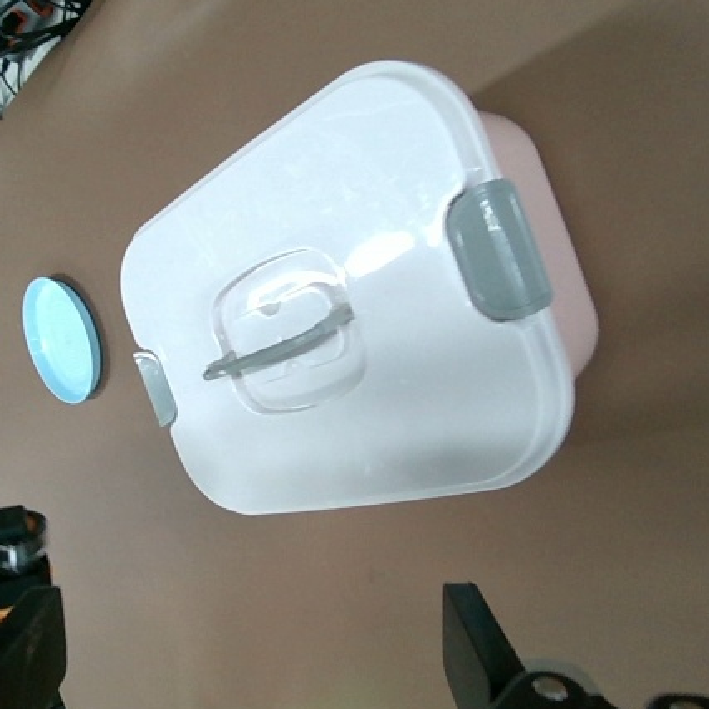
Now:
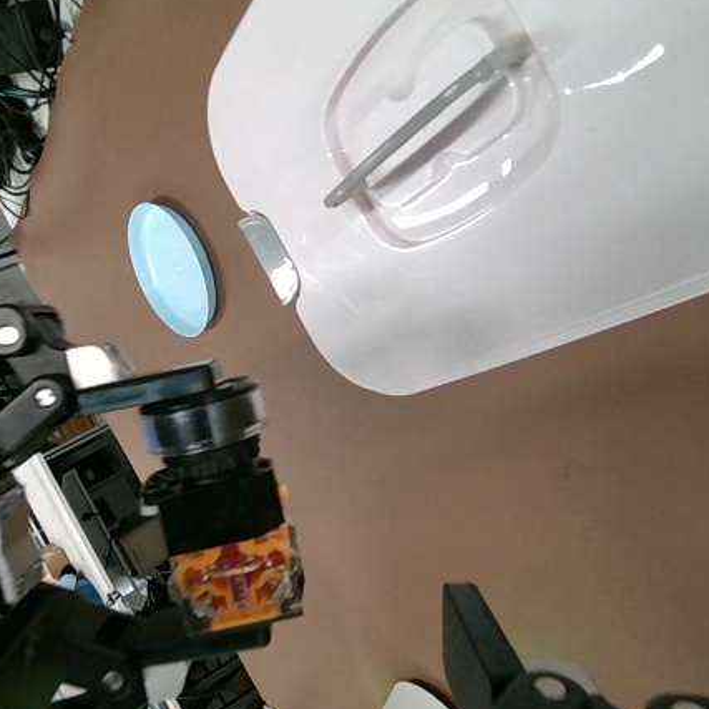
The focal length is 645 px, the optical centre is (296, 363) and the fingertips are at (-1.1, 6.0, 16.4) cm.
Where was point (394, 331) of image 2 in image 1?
[245, 468]
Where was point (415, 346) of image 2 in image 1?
[259, 483]
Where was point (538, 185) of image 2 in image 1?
[351, 400]
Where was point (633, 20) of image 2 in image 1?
[409, 331]
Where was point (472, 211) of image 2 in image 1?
[307, 402]
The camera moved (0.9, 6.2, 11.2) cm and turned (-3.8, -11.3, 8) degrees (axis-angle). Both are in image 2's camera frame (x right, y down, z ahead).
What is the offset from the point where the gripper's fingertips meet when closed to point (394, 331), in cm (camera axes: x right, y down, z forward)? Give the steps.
In image 1: (245, 468)
Lens distortion: small
Without the rotation = (245, 468) rotated by (3.8, 11.3, -8) degrees = (384, 422)
Disparity in y = 422 - 331 = 91 px
Pixels from centre = 422 - 363 = 59 px
Depth = (focal length * move down - pixels from centre * move ahead) / disparity = (645 * 6.2 - 59 * 11.2) / 91 = (3999 - 660.8) / 91 = 3338.2 / 91 = 36.7 cm
Right of the camera = (x - centre x) * depth / focal length = (394 - 296) * 36.7 / 645 = 5.6 cm
Down from the camera = (y - centre y) * depth / focal length = (331 - 363) * 36.7 / 645 = -1.8 cm
From the fingertips = (right, down, depth) - fingertips = (5.6, -1.8, 36.7) - (-1.1, 6.0, 16.4) = (6.7, -7.8, 20.3) cm
Is that point where the fingertips would close? no
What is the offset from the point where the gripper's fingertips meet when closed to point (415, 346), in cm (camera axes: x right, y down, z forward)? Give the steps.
In image 1: (259, 483)
Lens distortion: small
Without the rotation = (259, 483) rotated by (3.8, 11.3, -8) degrees = (400, 435)
Disparity in y = 435 - 346 = 89 px
Pixels from centre = 435 - 363 = 72 px
Depth = (focal length * move down - pixels from centre * move ahead) / disparity = (645 * 6.2 - 72 * 11.2) / 89 = (3999 - 806.4) / 89 = 3192.6 / 89 = 35.9 cm
Right of the camera = (x - centre x) * depth / focal length = (415 - 296) * 35.9 / 645 = 6.6 cm
Down from the camera = (y - centre y) * depth / focal length = (346 - 363) * 35.9 / 645 = -0.9 cm
From the fingertips = (right, down, depth) - fingertips = (6.6, -0.9, 35.9) - (-1.1, 6.0, 16.4) = (7.7, -6.9, 19.5) cm
Is that point where the fingertips would close? no
